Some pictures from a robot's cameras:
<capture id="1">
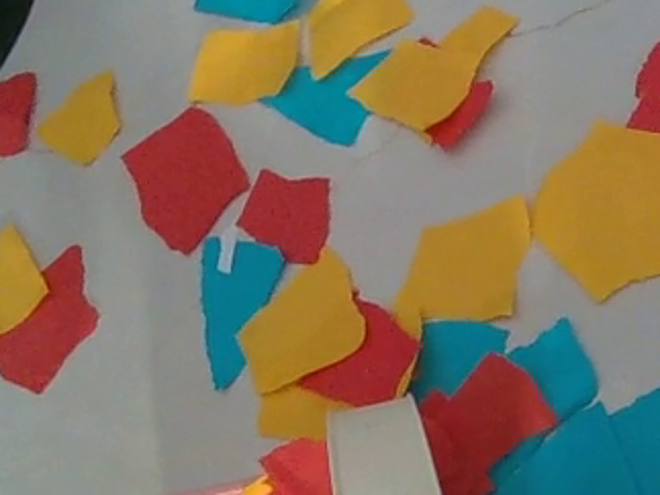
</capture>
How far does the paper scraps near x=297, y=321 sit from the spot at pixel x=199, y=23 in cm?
about 17.4 cm
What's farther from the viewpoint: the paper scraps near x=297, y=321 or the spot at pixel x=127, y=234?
the spot at pixel x=127, y=234
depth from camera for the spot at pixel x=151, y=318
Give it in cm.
about 35.1 cm
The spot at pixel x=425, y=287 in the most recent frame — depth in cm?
about 30.0 cm
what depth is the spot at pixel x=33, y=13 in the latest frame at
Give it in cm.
about 47.1 cm
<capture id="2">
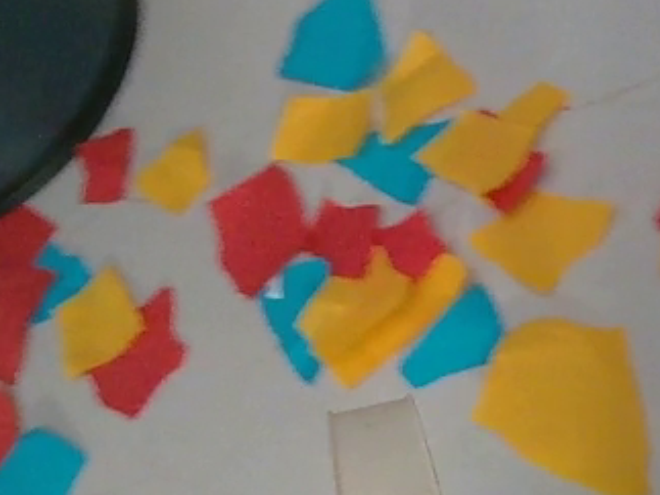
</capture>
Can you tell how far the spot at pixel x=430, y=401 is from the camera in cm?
about 32.9 cm
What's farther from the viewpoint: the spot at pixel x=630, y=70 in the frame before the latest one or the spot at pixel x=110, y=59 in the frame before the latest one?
the spot at pixel x=110, y=59 in the frame before the latest one
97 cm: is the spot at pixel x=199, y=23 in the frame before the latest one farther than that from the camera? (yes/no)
no
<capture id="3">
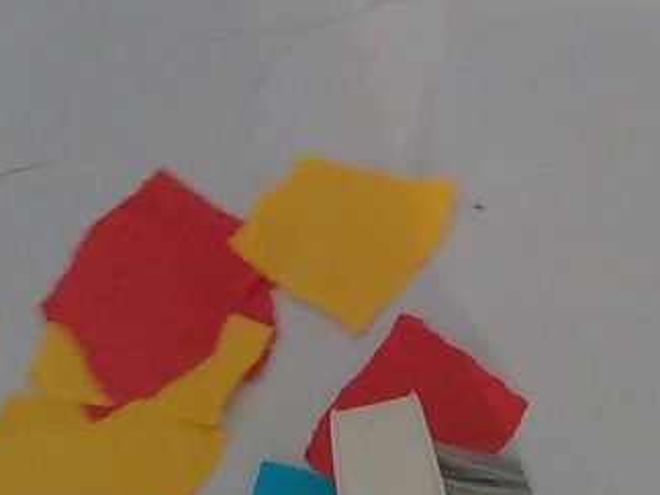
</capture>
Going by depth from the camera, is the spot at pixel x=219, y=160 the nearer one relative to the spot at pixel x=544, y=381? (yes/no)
no
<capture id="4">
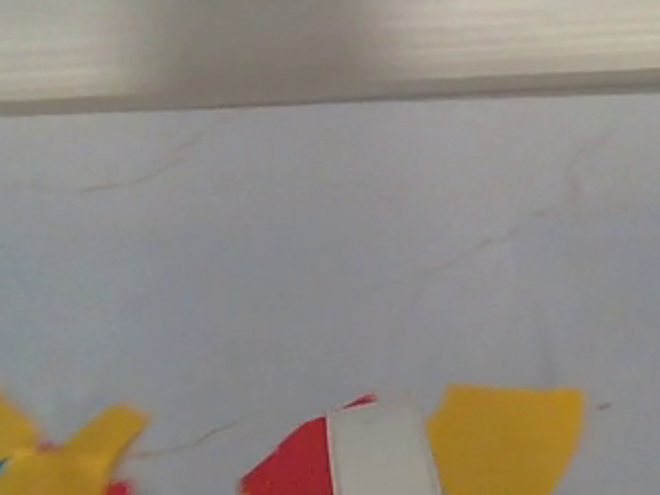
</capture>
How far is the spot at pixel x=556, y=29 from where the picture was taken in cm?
about 47.9 cm
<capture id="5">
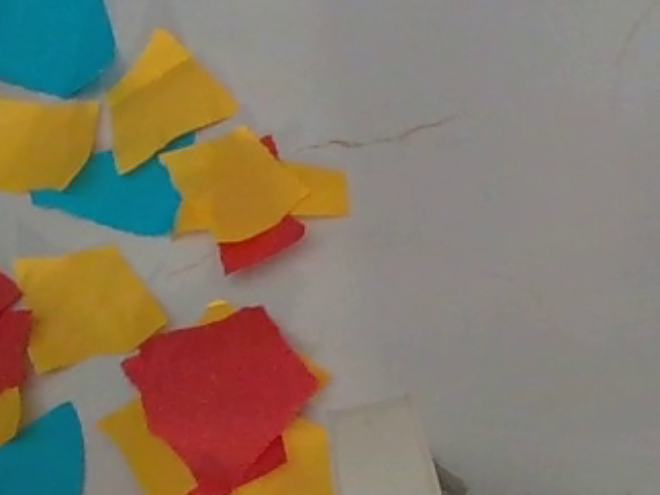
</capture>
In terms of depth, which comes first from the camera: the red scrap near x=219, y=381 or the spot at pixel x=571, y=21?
the red scrap near x=219, y=381
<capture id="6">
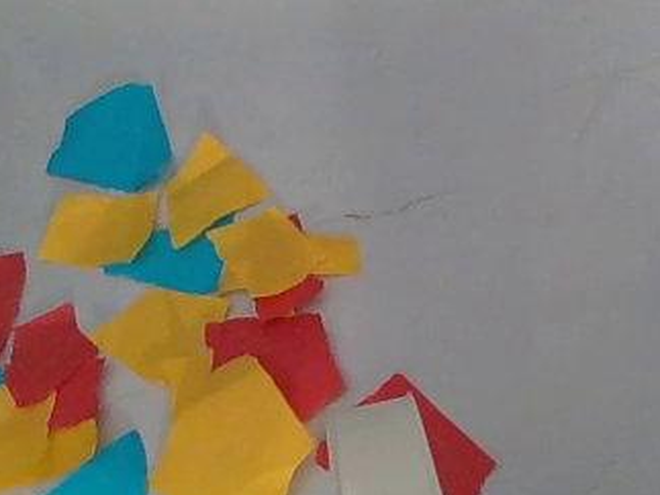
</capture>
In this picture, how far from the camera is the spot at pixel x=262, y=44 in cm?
about 45.6 cm
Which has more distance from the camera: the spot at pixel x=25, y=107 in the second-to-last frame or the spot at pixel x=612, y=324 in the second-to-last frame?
the spot at pixel x=25, y=107 in the second-to-last frame
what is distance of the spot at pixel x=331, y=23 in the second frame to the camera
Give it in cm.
about 45.3 cm
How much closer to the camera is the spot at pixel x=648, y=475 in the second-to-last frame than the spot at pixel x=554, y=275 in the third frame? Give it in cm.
3.7 cm
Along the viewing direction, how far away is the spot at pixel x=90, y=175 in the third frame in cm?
about 29.4 cm
